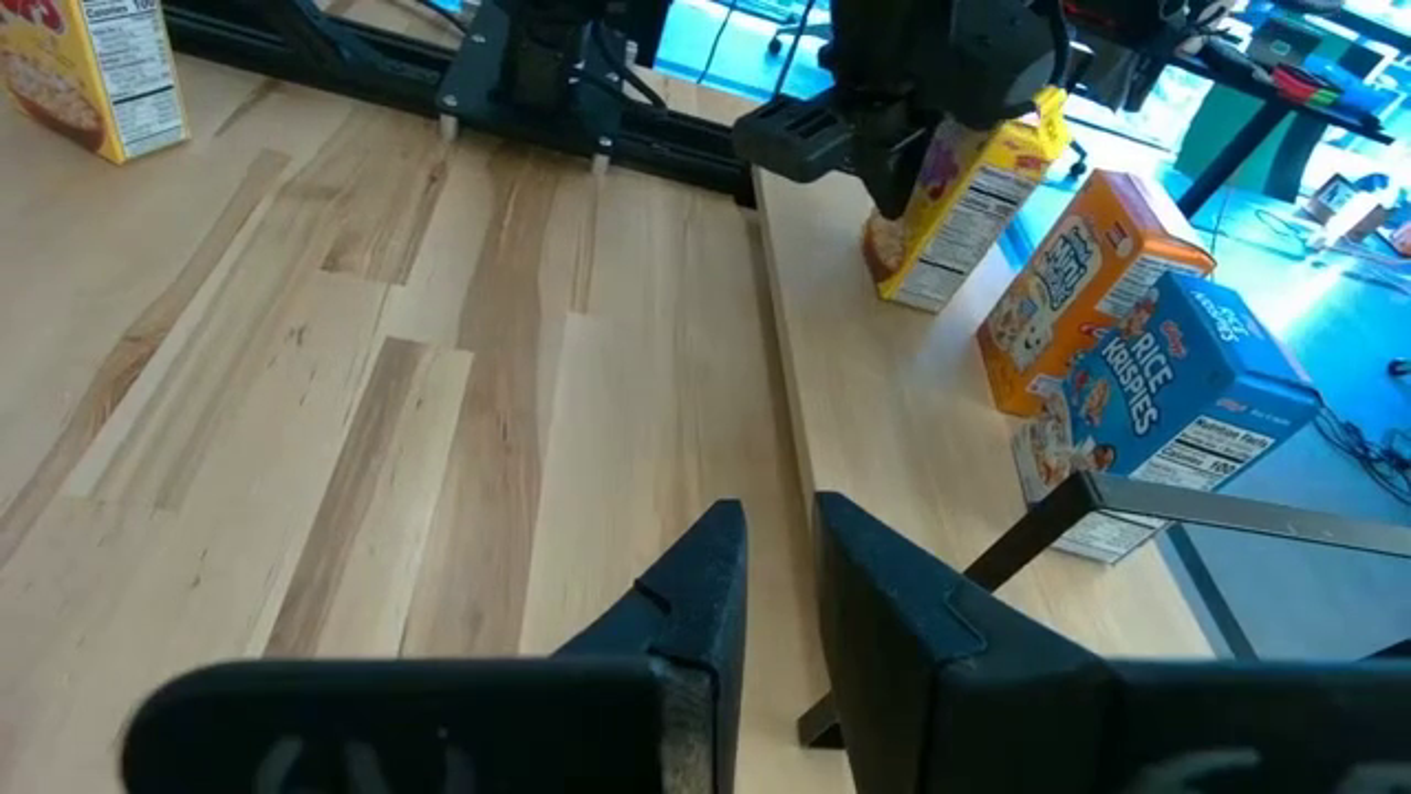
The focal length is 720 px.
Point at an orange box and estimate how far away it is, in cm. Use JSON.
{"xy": [1118, 239], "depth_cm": 34.3}
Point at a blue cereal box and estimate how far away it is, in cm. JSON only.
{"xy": [1182, 398], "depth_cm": 28.6}
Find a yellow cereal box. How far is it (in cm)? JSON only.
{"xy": [84, 51], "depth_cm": 34.0}
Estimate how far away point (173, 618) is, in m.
0.250
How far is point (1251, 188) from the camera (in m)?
4.153
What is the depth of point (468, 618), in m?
0.283
